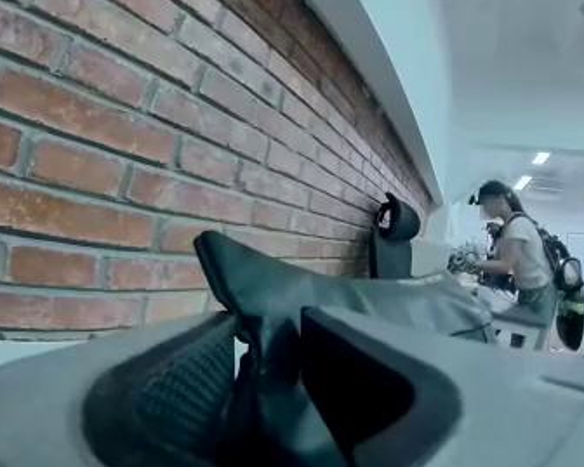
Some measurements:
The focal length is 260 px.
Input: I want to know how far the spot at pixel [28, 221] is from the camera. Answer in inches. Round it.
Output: roughly 8 in
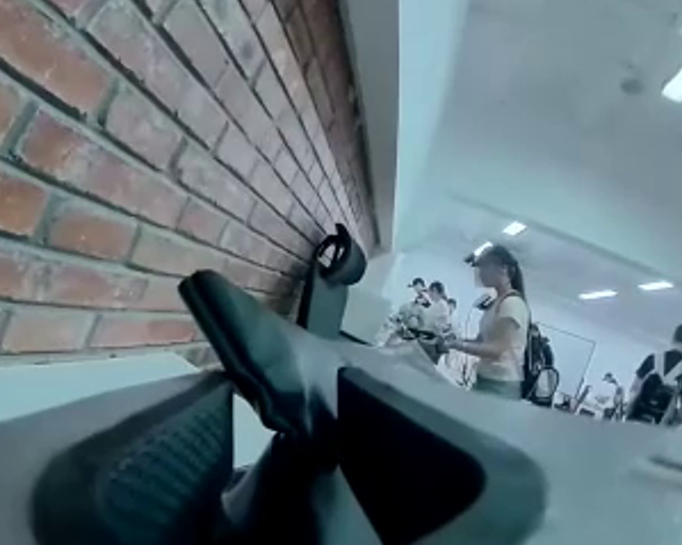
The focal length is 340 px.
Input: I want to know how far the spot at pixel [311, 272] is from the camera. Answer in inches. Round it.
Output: roughly 35 in
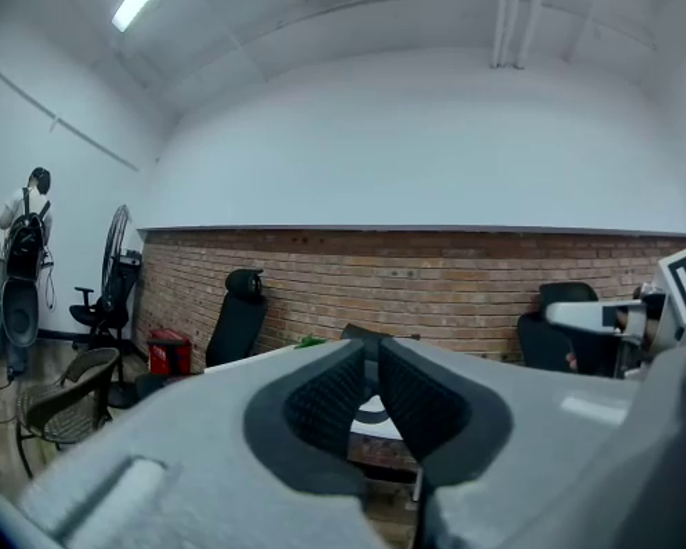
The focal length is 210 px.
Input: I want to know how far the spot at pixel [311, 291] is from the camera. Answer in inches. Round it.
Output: roughly 48 in
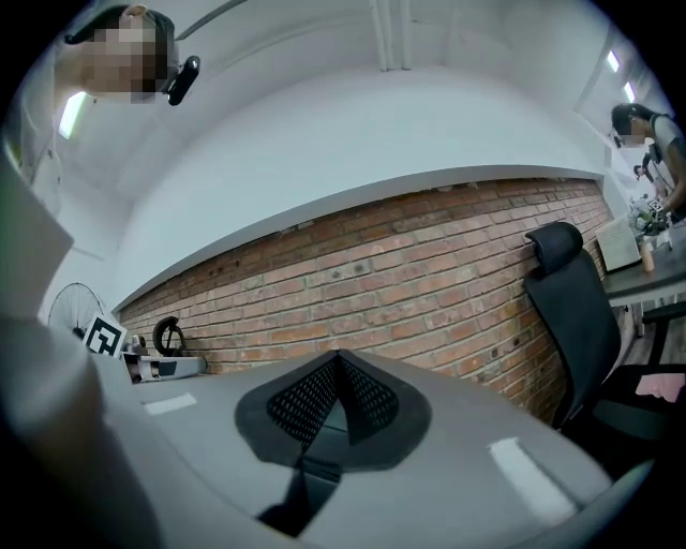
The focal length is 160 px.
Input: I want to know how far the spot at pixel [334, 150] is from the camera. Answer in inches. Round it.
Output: roughly 21 in
